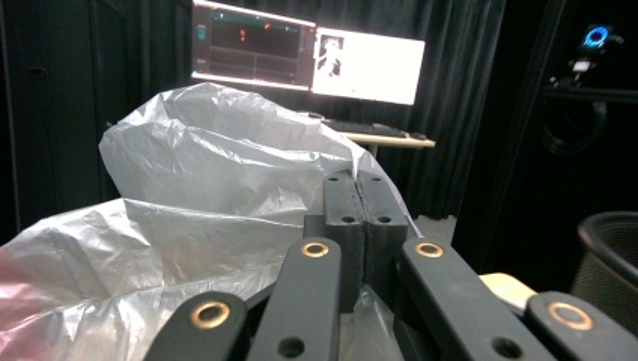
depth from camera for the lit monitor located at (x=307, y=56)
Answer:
1.70 metres
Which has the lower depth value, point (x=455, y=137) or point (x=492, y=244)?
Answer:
point (x=492, y=244)
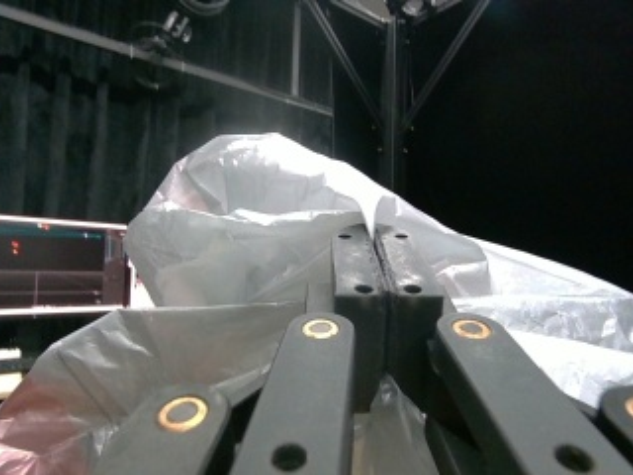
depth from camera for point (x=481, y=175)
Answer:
1.35 metres
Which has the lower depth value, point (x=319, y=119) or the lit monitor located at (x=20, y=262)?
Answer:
the lit monitor located at (x=20, y=262)
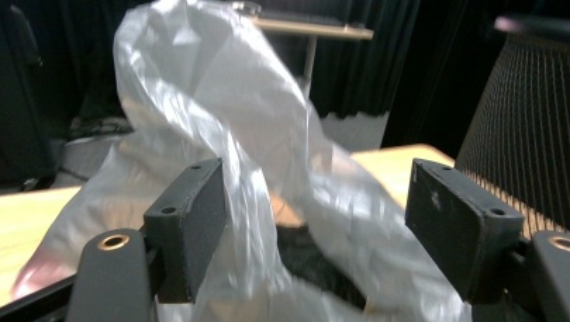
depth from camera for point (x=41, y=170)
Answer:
1.25 metres
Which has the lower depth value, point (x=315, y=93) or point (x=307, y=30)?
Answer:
point (x=307, y=30)
